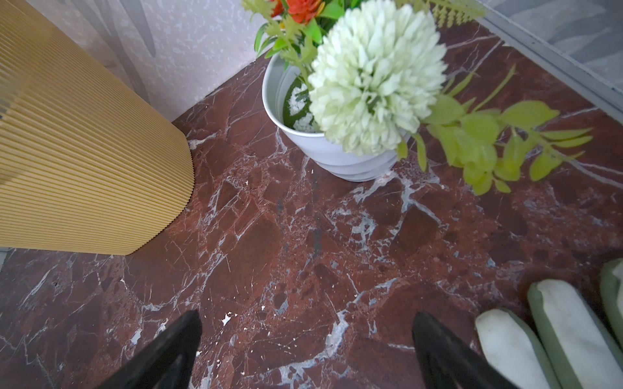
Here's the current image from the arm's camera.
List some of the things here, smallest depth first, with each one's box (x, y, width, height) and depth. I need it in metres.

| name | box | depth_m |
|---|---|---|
| artificial flower bouquet | [242, 0, 350, 194] | 0.093 |
| green white cushion | [476, 309, 84, 80] | 0.148 |
| white flower pot | [262, 55, 135, 127] | 0.173 |
| gold ribbed bin | [0, 0, 194, 254] | 0.237 |

